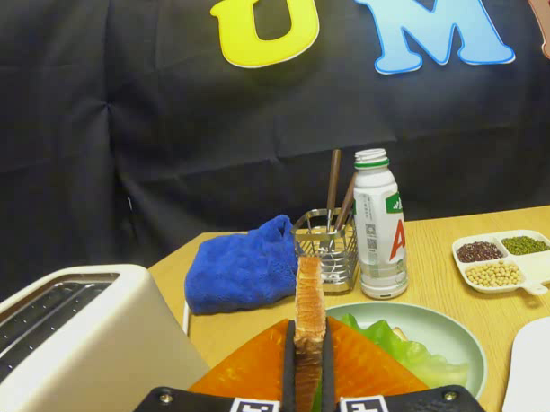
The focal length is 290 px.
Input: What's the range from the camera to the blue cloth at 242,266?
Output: 41.4 centimetres
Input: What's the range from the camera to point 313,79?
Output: 66.0 centimetres
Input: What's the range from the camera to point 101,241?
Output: 88.7 centimetres
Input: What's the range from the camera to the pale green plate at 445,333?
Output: 22.2 centimetres
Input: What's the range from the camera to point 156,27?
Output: 75.7 centimetres
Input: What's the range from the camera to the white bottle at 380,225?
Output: 32.4 centimetres
